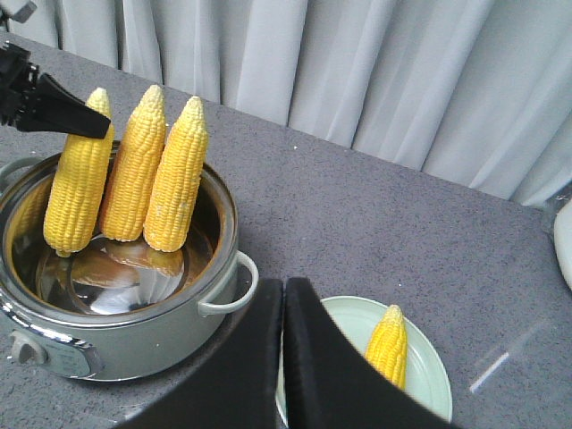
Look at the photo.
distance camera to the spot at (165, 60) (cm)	81.5
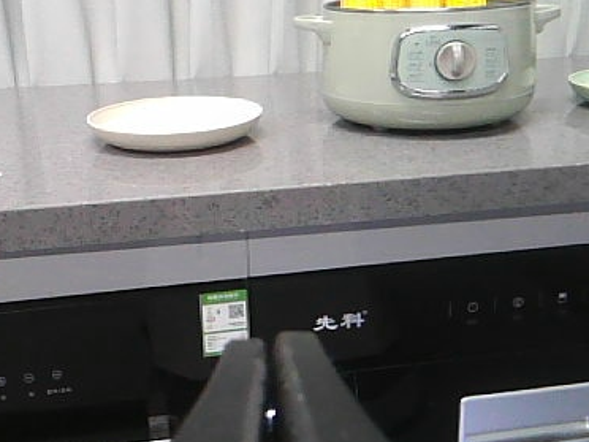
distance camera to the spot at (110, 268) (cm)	69.8
